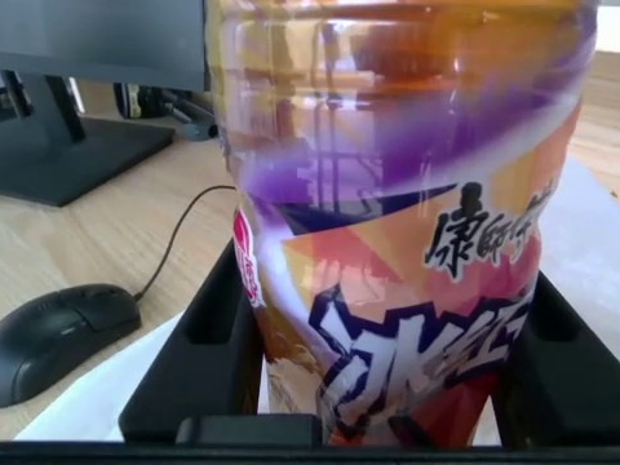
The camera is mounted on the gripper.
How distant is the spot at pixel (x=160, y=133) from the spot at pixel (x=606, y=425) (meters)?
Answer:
0.483
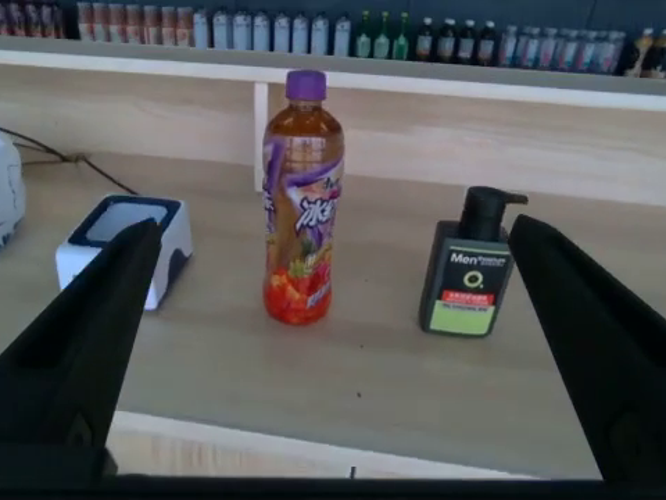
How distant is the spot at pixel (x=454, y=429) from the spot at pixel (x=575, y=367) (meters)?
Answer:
0.234
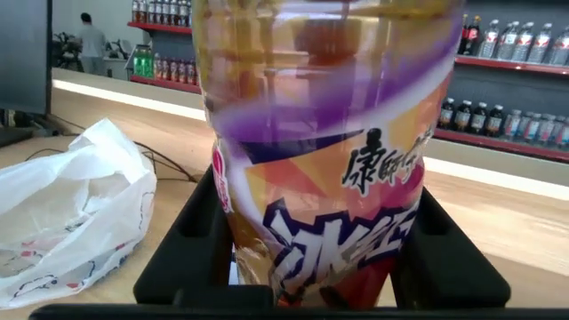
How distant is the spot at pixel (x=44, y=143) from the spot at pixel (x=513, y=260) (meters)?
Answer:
1.001
